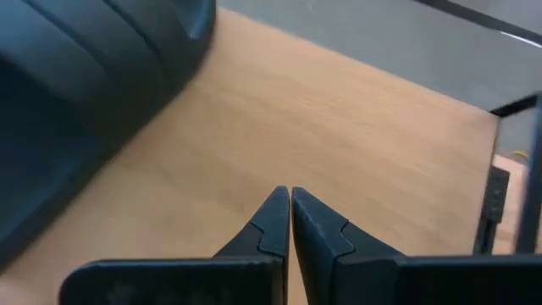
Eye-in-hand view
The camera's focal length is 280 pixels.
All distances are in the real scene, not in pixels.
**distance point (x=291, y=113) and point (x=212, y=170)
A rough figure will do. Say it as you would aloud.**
Six centimetres.

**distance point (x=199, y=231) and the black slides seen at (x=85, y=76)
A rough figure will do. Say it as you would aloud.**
Nine centimetres.

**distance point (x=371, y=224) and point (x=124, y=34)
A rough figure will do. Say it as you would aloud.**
Sixteen centimetres.

